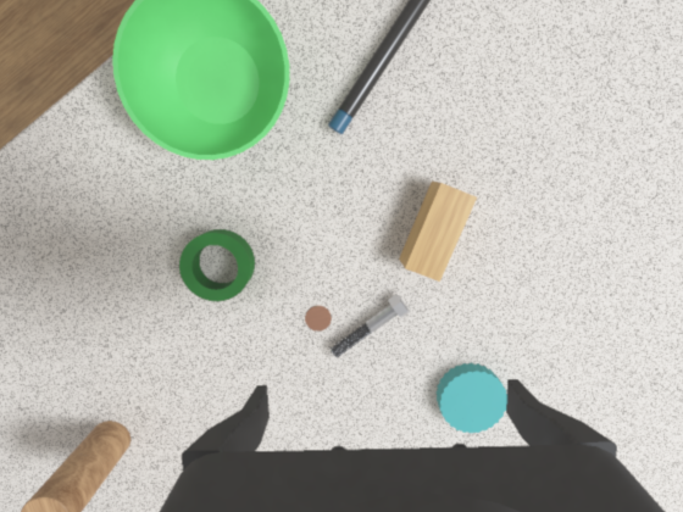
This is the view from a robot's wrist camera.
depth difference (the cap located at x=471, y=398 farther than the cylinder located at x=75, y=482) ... 0.05 m
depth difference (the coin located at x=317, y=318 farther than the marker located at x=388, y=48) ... 0.05 m
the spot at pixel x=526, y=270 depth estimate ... 0.34 m
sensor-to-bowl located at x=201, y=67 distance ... 0.31 m
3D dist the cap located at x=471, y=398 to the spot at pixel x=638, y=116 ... 0.24 m
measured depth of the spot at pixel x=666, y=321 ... 0.35 m
